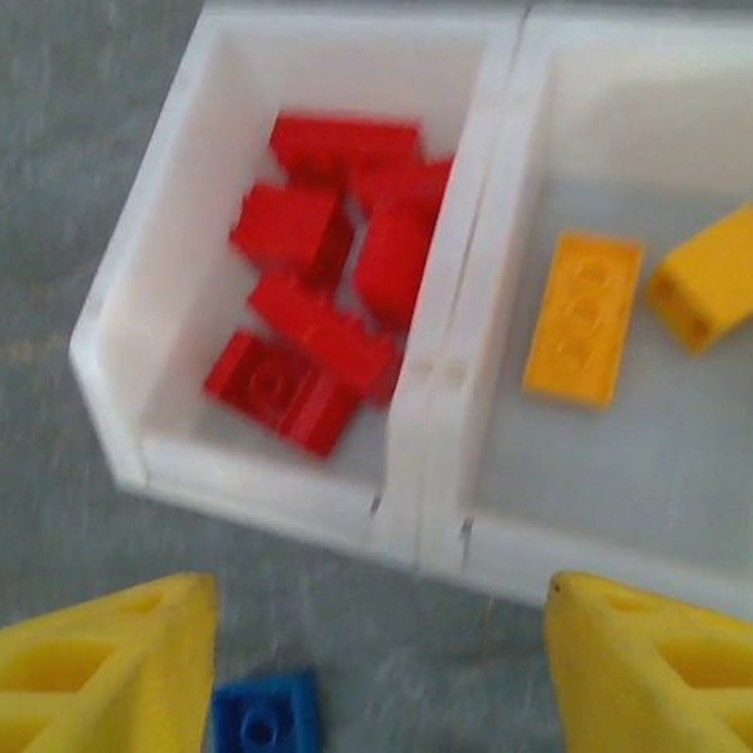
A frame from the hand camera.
> Taking the blue lego at (267, 714) as the fixed target, in which direction, right or left, must the yellow brick at (573, 361) travel within the frame?
left
> Does the yellow brick at (573, 361) measure less than 0.02 metres in width?
nope
> Is the blue lego at (267, 714) located up or down from the yellow brick at (573, 361), as seen in the picture?
down
